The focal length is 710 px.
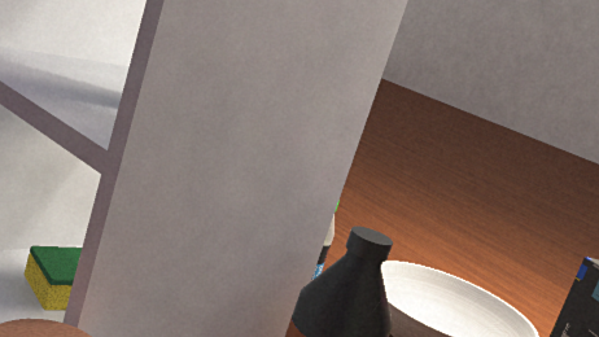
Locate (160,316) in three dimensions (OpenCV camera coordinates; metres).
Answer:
(-0.092, 0.097, 0.459)

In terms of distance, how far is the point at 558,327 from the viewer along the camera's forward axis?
0.55 metres

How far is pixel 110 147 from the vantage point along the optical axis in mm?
392

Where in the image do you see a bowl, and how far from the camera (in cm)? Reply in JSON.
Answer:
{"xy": [454, 316], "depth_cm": 88.4}

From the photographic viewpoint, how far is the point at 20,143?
2.100 ft

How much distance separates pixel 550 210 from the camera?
1.92 metres

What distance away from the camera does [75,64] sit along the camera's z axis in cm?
61.9

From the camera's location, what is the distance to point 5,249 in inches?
26.47

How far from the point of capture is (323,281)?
491 mm

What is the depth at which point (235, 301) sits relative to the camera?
51.4 cm
